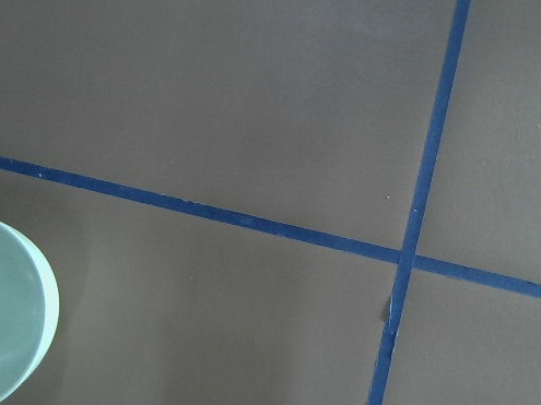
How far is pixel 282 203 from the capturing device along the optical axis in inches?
14.88

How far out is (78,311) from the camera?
386 mm

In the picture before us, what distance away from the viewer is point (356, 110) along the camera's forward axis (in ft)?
1.242

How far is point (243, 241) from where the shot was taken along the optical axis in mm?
378

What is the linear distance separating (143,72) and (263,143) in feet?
0.365

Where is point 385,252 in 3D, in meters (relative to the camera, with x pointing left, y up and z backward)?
(-0.084, -0.037, -0.368)

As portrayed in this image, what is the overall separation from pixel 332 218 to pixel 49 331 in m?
0.214

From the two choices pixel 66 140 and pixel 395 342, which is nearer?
pixel 395 342

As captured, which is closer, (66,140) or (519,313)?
(519,313)

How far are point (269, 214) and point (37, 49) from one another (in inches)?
9.07

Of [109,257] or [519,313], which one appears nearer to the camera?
[519,313]

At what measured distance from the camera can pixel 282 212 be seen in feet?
1.238

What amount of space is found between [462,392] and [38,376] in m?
0.314

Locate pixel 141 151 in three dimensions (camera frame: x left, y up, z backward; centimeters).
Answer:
(10.0, 4.0, -39.1)

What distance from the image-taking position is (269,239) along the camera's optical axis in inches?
14.82

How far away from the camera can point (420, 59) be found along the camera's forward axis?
378 mm

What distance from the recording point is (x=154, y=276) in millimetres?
382

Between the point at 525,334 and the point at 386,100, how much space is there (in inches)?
7.63

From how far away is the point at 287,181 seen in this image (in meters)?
0.379

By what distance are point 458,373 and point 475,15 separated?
0.262m

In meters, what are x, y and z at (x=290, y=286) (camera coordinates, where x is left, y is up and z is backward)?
(-0.014, -0.062, -0.372)
